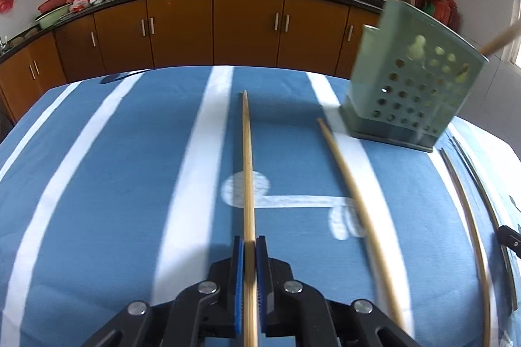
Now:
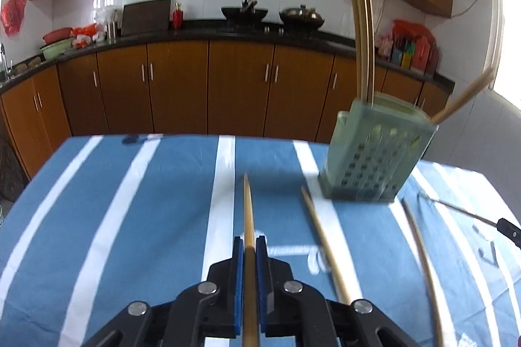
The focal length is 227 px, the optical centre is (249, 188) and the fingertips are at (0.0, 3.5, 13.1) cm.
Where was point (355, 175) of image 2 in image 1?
[390, 105]
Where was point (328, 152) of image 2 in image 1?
[351, 82]
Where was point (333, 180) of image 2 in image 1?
[361, 110]
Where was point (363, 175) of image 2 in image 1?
[401, 106]
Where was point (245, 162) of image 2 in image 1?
[243, 88]
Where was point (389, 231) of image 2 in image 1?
[432, 186]
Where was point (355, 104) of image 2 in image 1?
[390, 4]
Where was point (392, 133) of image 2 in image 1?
[438, 51]
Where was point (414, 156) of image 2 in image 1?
[459, 94]
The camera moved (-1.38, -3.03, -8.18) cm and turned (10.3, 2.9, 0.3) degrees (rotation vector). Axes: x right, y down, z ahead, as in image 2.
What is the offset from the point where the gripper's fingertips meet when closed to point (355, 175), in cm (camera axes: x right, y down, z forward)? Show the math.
In image 1: (390, 105)
Lens distortion: too large to triangulate
Estimated depth ≈ 27.6 cm
Right of the camera ≈ 14.0 cm
Down from the camera ≈ -1.7 cm
Offset = (right, down, depth) − fingertips = (14.0, -1.7, 27.6) − (0.0, 3.5, 13.1) = (14.0, -5.2, 14.5) cm
Between the fingers? no
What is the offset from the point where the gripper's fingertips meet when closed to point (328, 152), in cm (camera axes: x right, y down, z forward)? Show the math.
In image 1: (351, 82)
Lens distortion: too large to triangulate
Estimated depth ≈ 30.1 cm
Right of the camera ≈ 11.1 cm
Down from the camera ≈ -5.0 cm
Offset = (right, down, depth) − fingertips = (11.1, -5.0, 30.1) − (0.0, 3.5, 13.1) = (11.1, -8.5, 17.0) cm
Between the fingers? no
